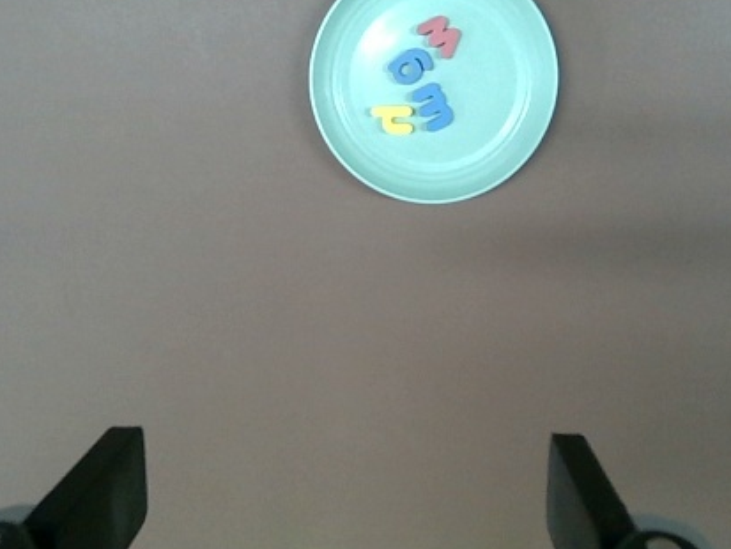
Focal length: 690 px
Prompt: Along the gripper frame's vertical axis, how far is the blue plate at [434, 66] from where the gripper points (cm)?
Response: 14.3 centimetres up

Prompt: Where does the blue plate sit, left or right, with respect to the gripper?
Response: right

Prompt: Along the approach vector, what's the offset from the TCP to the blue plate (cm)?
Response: about 41.8 centimetres

